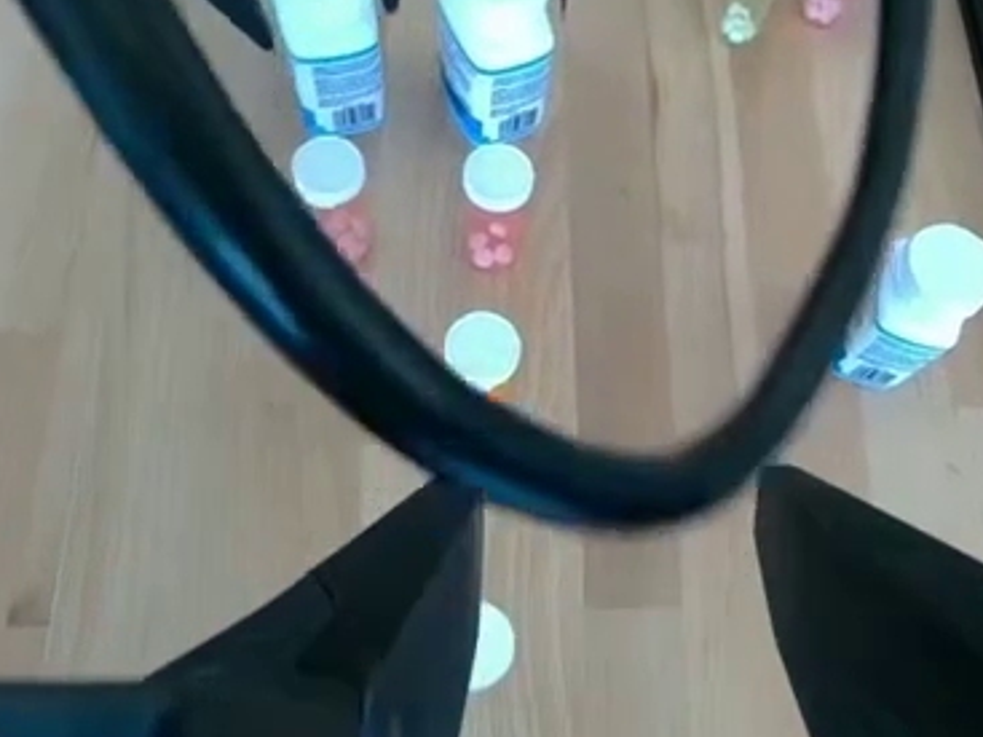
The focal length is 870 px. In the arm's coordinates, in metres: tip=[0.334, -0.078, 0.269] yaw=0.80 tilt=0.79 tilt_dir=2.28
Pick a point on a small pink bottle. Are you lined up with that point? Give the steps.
Small pink bottle: pixel (496, 178)
Spot straight below the gripper: (502, 661)
Gap right in the picture: about -0.005 m
Gap up in the picture: about 0.171 m
Picture right, in the arm's axes = (cos(yaw), sin(yaw)) = (cos(0.80), sin(0.80)) = (0.697, 0.717)
Picture up, in the arm's axes = (-sin(yaw), cos(yaw)) = (-0.717, 0.697)
Move = gap right * picture right + gap up * picture up = -0.005 * (0.697, 0.717) + 0.171 * (-0.717, 0.697) = (-0.126, 0.116) m
Goal = tip + move = (0.334, -0.078) + (-0.126, 0.116) = (0.208, 0.038) m
Length of the move = sqrt((-0.126)^2 + 0.116^2) = 0.171 m
Lined up (within 0.02 m)? 0.171 >= 0.02, so no
